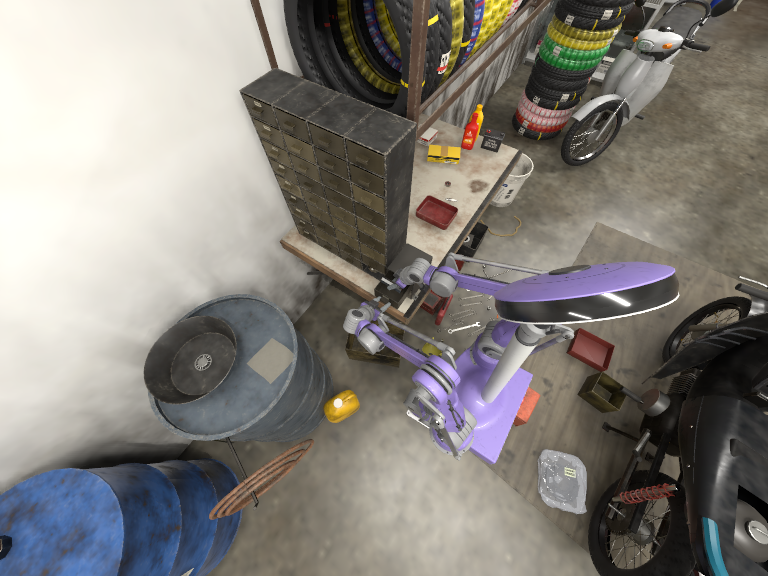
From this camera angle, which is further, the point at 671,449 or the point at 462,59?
the point at 671,449

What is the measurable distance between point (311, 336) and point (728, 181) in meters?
4.217

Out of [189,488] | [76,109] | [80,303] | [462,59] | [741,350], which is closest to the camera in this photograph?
[76,109]

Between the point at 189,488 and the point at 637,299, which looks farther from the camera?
the point at 189,488

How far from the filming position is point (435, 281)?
3.164 feet

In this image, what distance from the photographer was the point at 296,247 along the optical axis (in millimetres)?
1559

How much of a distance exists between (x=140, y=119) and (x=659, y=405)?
8.340ft

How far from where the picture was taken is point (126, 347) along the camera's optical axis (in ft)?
3.739

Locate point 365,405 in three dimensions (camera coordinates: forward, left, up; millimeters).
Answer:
(1931, 122, -777)

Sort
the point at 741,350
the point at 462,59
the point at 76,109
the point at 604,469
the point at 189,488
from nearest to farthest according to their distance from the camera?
the point at 76,109 → the point at 462,59 → the point at 189,488 → the point at 741,350 → the point at 604,469

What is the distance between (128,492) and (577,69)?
402.5 cm

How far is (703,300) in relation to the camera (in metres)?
2.254

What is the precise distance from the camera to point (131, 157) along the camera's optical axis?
0.852 metres

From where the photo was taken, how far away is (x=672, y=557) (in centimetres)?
112.7

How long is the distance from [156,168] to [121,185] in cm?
11.0

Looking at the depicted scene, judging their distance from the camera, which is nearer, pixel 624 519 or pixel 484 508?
pixel 624 519

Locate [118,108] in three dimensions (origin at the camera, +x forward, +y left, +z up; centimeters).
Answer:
(77.6, 70.5, 47.7)

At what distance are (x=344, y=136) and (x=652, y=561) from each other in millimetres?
1963

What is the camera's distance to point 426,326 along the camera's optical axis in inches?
86.11

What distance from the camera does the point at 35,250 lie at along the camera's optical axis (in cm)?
77.7

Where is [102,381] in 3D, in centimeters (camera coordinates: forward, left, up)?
(112.6, 108.5, -36.0)

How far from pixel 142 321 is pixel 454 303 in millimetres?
1874

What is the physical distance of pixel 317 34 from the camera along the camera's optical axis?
1.085m
